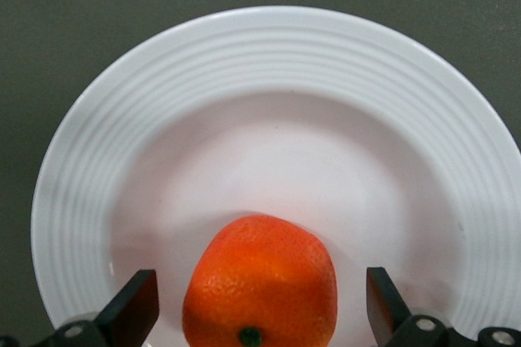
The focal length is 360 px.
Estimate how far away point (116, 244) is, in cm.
16.2
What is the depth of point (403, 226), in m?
0.165
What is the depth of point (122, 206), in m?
0.158
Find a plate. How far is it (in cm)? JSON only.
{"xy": [283, 70], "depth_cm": 13.9}
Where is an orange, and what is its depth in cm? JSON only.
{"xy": [260, 292], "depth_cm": 13.1}
